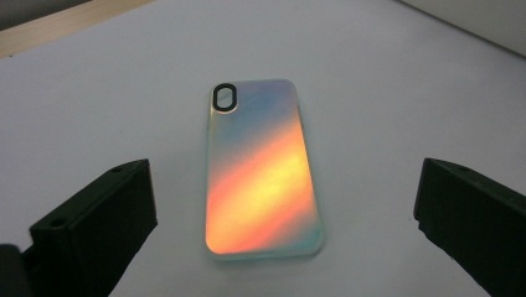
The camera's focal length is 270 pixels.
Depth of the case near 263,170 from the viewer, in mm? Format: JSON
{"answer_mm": 194}

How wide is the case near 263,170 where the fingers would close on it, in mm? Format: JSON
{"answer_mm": 73}

